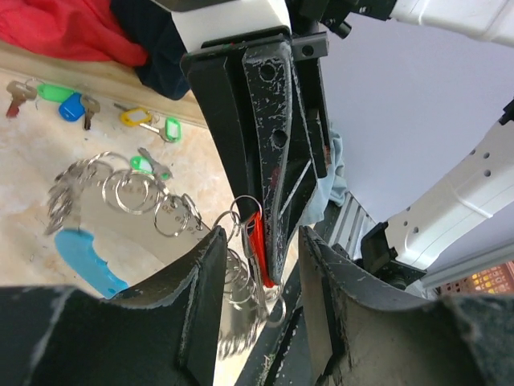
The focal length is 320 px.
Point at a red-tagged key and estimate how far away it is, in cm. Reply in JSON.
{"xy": [255, 227], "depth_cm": 16.6}
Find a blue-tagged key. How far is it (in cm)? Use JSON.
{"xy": [72, 110], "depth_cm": 35.3}
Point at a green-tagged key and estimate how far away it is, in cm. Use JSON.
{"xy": [52, 92], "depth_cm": 35.0}
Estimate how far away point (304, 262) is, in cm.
11.7
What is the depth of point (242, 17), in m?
0.15
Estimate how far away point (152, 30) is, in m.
0.33
